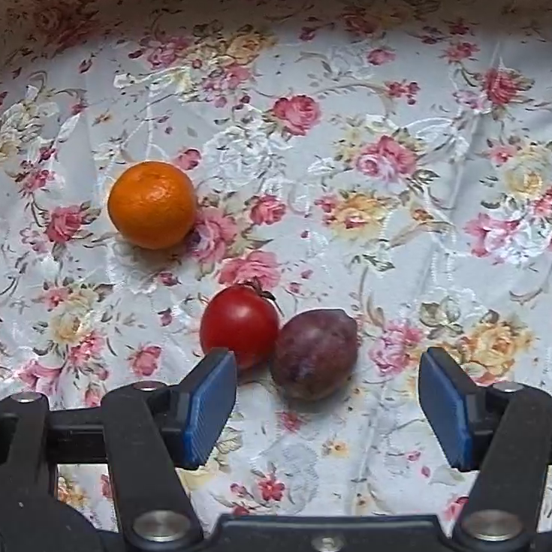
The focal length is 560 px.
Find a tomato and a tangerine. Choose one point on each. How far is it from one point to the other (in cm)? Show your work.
Tomato: at (239, 321), depth ≈ 23.5 cm
Tangerine: at (151, 203), depth ≈ 24.9 cm
Gap across the image ≈ 6.7 cm
Depth gap = 24.9 - 23.5 = 1.4 cm
Total distance = √(gap across the image² + depth gap²) = √(6.7² + 1.4²) = 6.8 cm
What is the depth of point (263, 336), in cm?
23.6
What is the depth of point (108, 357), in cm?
25.8
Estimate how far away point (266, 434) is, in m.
0.243
